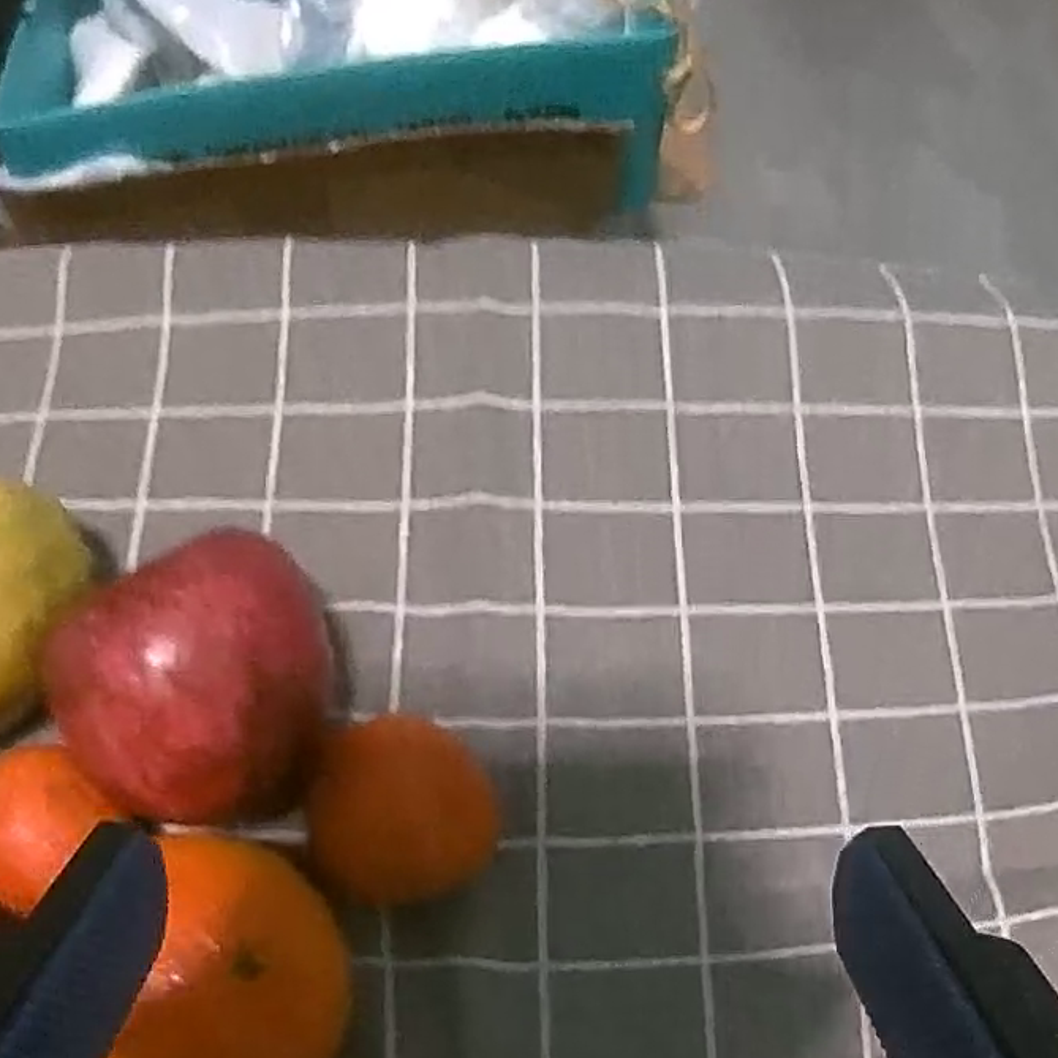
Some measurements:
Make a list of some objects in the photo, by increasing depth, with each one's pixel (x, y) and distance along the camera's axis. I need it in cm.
- red apple: [195, 685]; 19.5 cm
- orange: [399, 808]; 21.2 cm

